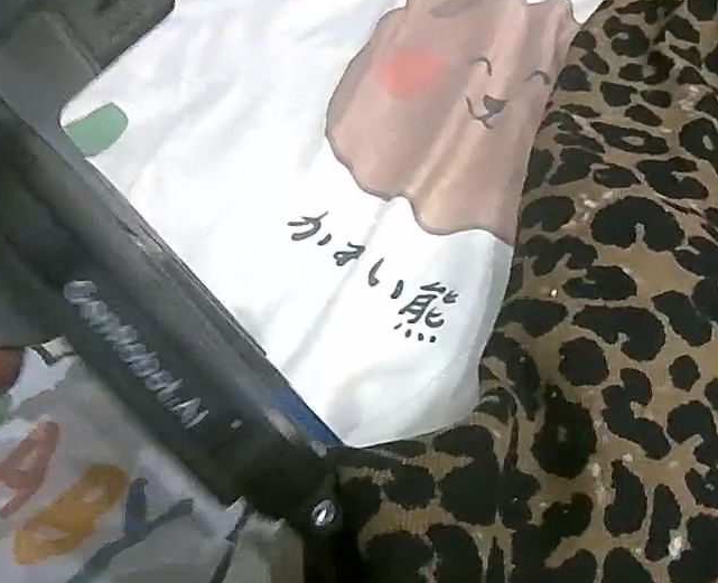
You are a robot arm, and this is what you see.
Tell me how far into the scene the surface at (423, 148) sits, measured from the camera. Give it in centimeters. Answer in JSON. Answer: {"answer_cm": 37.6}
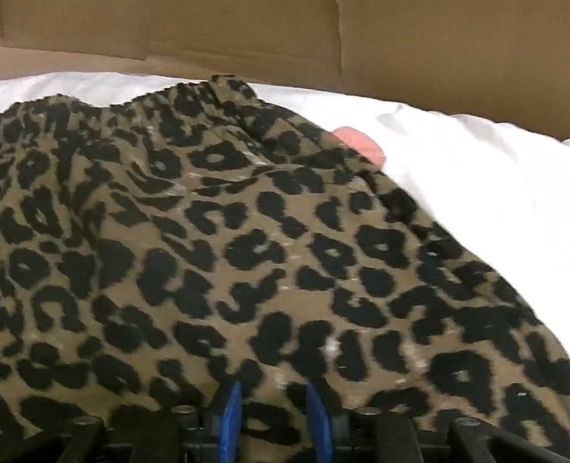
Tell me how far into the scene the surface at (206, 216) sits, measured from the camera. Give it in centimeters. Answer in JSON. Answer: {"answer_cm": 19.1}
